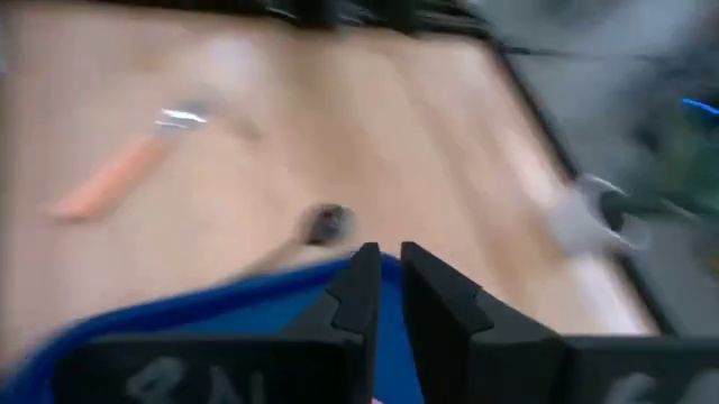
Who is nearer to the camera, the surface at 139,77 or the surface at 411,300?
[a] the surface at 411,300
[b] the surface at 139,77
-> [a]
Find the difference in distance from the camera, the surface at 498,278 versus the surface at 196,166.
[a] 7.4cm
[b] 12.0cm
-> [a]
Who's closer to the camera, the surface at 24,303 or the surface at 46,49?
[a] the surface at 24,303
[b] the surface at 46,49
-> [a]
